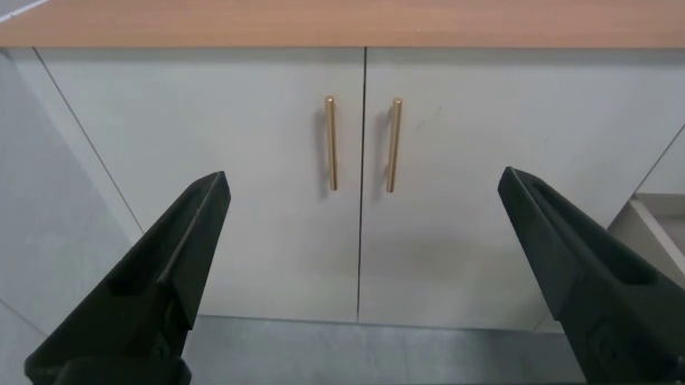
What's the camera depth reading for the point at (605, 123)?
1. 26.3 centimeters
2. 43.1 centimeters
Answer:
2.
how far away is the point at (24, 47) from the camera in this shot
1. 40.2 centimeters
2. 67.3 centimeters
3. 112.9 centimeters
4. 24.0 centimeters
Answer:
1.
What depth does the camera see the point at (412, 259) at?
1. 42.9 centimeters
2. 62.4 centimeters
Answer:
2.
Under 23 centimeters from the camera, the point at (163, 126)?
1. No
2. Yes
Answer:
1.
